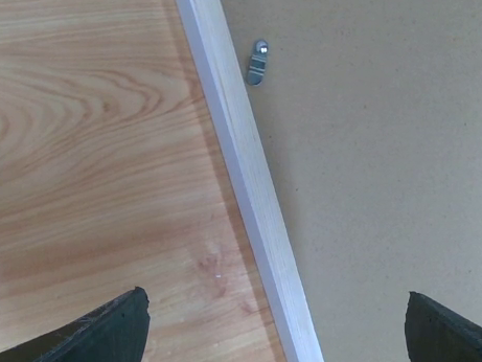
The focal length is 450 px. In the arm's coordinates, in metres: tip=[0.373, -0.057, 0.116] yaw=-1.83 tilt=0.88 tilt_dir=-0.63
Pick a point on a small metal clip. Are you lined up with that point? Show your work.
Small metal clip: at (259, 50)
Where the gripper would land, going straight down: (197, 263)
Offset right in the picture ≈ 0.031 m
Offset up in the picture ≈ 0.113 m
Picture right, in the arm's axes = (cos(yaw), sin(yaw)) = (cos(-1.83), sin(-1.83)) = (-0.256, -0.967)
Picture up, in the arm's axes = (-sin(yaw), cos(yaw)) = (0.967, -0.256)
Move = offset right · picture right + offset up · picture up = 0.031 · (-0.256, -0.967) + 0.113 · (0.967, -0.256) = (0.101, -0.059) m
Target = tip + move = (0.373, -0.057) + (0.101, -0.059) = (0.474, -0.116) m
Length of the move = √(0.101² + (-0.059)²) = 0.117 m
Lined up (within 0.02 m)? 0.117 ≥ 0.02, so no
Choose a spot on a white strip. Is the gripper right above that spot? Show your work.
White strip: at (291, 301)
Where the gripper would land, going straight down: (197, 263)
Offset right in the picture ≈ 0.052 m
Offset up in the picture ≈ -0.023 m
Picture right, in the arm's axes = (cos(yaw), sin(yaw)) = (cos(-1.83), sin(-1.83)) = (-0.256, -0.967)
Picture up, in the arm's axes = (-sin(yaw), cos(yaw)) = (0.967, -0.256)
Move = offset right · picture right + offset up · picture up = 0.052 · (-0.256, -0.967) + (-0.023) · (0.967, -0.256) = (-0.036, -0.044) m
Target = tip + move = (0.373, -0.057) + (-0.036, -0.044) = (0.337, -0.101) m
Length of the move = √((-0.036)² + (-0.044)²) = 0.057 m
Lined up (within 0.02 m)? 0.057 ≥ 0.02, so no
